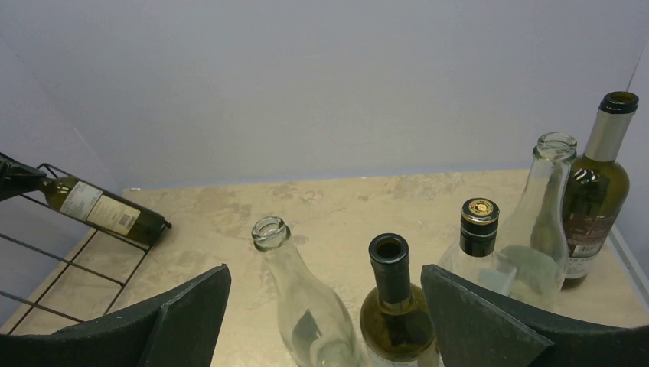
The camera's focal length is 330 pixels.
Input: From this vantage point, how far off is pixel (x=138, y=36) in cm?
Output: Around 65 centimeters
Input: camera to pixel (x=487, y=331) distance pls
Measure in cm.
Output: Around 9 centimeters
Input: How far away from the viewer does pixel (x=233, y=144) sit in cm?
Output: Around 79 centimeters
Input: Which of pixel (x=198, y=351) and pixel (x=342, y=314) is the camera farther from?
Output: Pixel (x=342, y=314)
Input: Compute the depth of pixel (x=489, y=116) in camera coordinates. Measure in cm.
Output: Around 64 centimeters
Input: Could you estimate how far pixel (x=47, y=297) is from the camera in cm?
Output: Around 70 centimeters
